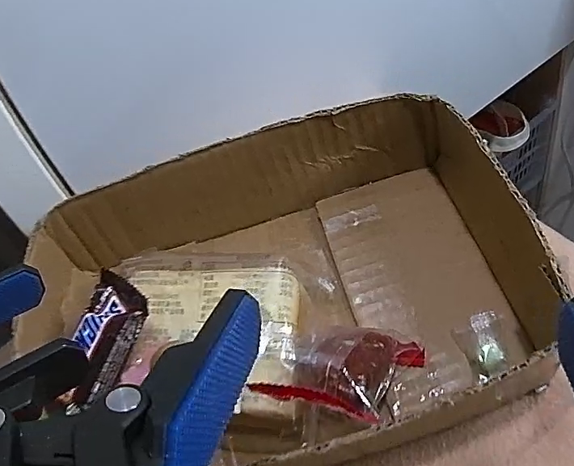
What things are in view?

A cardboard box, a dark-wrapped snack bar, several clear plastic packets, and a gripper with blue pads.

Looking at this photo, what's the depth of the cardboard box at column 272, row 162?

11.5 inches

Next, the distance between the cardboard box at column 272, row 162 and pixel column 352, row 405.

6.3 inches

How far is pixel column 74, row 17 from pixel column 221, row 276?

6.4 inches

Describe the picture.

A black and blue gripper reaches over an open cardboard box holding a few packaged snacks, with a pale panel behind it.

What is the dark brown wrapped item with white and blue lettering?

A chocolate bar

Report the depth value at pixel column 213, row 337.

4.1 inches

